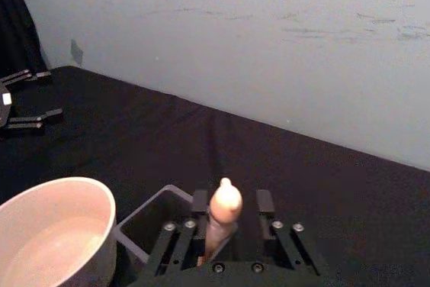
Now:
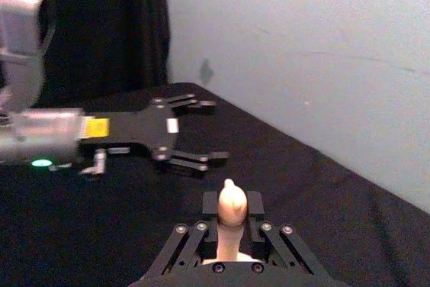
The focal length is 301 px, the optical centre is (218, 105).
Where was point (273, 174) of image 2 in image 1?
[134, 122]
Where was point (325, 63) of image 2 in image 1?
[158, 21]
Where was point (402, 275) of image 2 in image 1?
[219, 163]
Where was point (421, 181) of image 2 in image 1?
[240, 97]
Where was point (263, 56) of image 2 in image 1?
[114, 25]
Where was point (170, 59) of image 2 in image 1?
[42, 48]
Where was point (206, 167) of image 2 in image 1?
[42, 124]
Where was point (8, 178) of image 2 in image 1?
out of view
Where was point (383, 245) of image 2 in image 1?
[210, 148]
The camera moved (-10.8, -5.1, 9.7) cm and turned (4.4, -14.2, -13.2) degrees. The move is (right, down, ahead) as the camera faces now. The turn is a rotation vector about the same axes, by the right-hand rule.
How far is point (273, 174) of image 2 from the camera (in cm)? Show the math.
Same point in image 1: (134, 122)
Lens distortion: small
With the camera's turn undone = (134, 122) rotated by (-4.4, 14.2, 13.2) degrees = (206, 134)
Shift in x = 206 - 273 = -67 px
Pixels from centre = 206 - 218 = -12 px
Depth = (focal length * move right - pixels from centre * move ahead) / shift = (301 * (-10.8) - (-12) * 9.7) / (-67) = (-3250.8 - (-116.4)) / (-67) = -3134.4 / (-67) = 46.8 cm
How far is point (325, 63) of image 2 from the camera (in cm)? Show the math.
Same point in image 1: (158, 21)
Lens distortion: small
With the camera's turn undone = (158, 21) rotated by (-4.4, 14.2, 13.2) degrees = (251, 43)
Shift in x = 251 - 325 = -74 px
Pixels from centre = 251 - 218 = 33 px
Depth = (focal length * move right - pixels from centre * move ahead) / shift = (301 * (-10.8) - 33 * 9.7) / (-74) = (-3250.8 - 320.1) / (-74) = -3570.9 / (-74) = 48.3 cm
